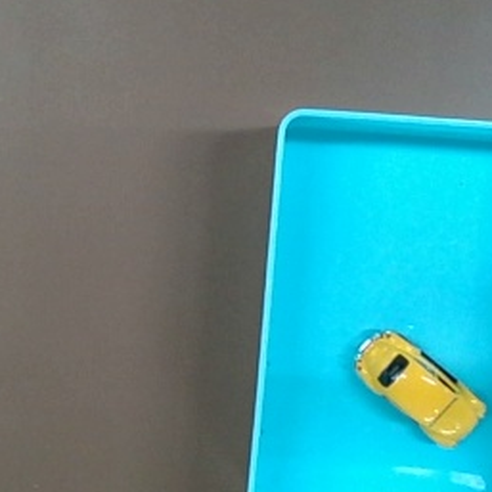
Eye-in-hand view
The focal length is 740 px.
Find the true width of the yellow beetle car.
The span of the yellow beetle car from edge to edge is 4.2 cm.

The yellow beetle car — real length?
The length of the yellow beetle car is about 10.4 cm.

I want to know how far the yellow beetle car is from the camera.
By my estimate, the yellow beetle car is 54.4 cm from the camera.

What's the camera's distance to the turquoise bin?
By my estimate, the turquoise bin is 55.6 cm from the camera.

